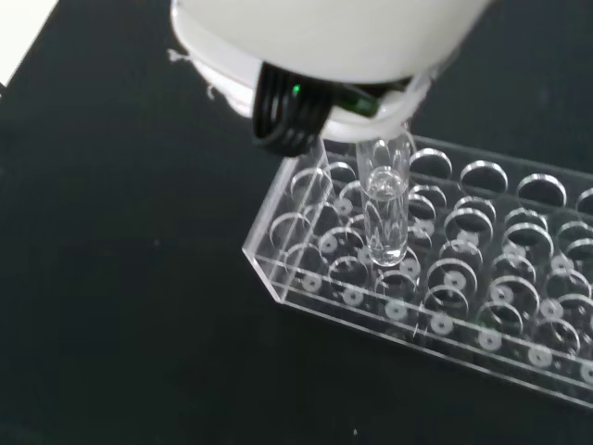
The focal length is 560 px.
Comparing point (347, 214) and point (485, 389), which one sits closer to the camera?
point (485, 389)

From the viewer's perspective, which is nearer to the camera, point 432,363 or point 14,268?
point 432,363

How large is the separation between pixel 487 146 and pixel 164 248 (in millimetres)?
199

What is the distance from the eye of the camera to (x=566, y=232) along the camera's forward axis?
11.87 inches

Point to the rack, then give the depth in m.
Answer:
(445,277), 0.300 m

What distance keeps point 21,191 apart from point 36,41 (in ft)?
0.43

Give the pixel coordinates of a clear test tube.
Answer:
[385, 209]

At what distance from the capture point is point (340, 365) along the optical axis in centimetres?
29.1

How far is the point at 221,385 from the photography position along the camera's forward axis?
0.973ft

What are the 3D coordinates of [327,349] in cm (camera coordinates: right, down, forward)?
(1.5, 6.6, 29.6)

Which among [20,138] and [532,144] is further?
[20,138]

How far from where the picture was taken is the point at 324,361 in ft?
0.96

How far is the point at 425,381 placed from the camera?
281 millimetres

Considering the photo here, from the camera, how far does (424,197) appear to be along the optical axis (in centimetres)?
32.2

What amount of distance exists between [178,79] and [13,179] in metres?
0.13

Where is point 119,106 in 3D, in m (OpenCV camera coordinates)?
(-0.122, -0.080, 0.388)

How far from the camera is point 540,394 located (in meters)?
0.27

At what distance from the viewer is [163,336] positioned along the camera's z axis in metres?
0.31
